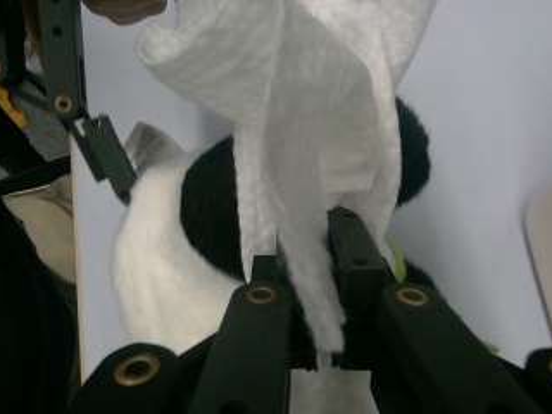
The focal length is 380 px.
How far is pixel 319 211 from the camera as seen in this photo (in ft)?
0.311

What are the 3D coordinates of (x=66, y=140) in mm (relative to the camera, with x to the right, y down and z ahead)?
(-605, -192, 1077)

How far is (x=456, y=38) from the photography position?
11.88 inches

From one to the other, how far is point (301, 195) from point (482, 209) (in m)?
0.216

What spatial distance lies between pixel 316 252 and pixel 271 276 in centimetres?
1.2

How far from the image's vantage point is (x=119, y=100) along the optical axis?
1.007ft

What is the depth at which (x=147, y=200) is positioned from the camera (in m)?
0.126

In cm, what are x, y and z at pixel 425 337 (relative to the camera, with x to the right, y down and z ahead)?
(2.4, 2.1, 5.9)

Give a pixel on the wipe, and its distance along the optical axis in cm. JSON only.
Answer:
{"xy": [301, 104], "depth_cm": 8.4}

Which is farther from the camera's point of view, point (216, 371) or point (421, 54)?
point (421, 54)

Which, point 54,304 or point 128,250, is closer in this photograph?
point 128,250

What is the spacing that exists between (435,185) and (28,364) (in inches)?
14.20

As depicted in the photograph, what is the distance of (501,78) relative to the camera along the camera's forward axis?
0.942 feet

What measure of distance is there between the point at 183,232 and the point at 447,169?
21.3cm

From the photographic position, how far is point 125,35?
326 mm

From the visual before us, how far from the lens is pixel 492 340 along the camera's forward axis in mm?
232

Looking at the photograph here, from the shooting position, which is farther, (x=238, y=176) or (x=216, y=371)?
(x=238, y=176)

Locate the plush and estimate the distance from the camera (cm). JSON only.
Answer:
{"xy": [171, 259], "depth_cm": 12.3}

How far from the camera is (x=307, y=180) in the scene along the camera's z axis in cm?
9.2
